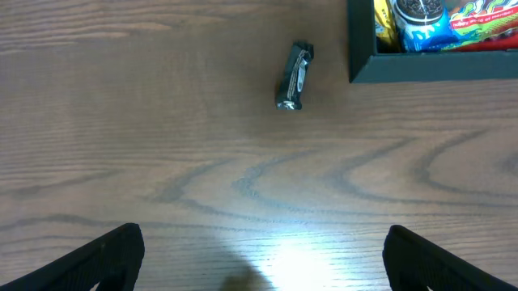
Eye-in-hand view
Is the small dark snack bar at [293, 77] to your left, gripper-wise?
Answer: No.
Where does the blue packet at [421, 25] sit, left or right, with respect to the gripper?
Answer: Right.
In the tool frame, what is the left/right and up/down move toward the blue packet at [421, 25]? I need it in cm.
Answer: Right by 14.7 centimetres, up by 6.7 centimetres.
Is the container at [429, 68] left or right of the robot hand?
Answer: Right.
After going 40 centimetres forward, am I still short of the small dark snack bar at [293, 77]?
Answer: No.
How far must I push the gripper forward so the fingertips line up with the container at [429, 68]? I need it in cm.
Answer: 19.7 centimetres.
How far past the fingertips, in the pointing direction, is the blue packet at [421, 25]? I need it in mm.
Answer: 193 millimetres.
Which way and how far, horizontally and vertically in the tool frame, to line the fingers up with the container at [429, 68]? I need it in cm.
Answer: Right by 16.8 centimetres, up by 2.8 centimetres.
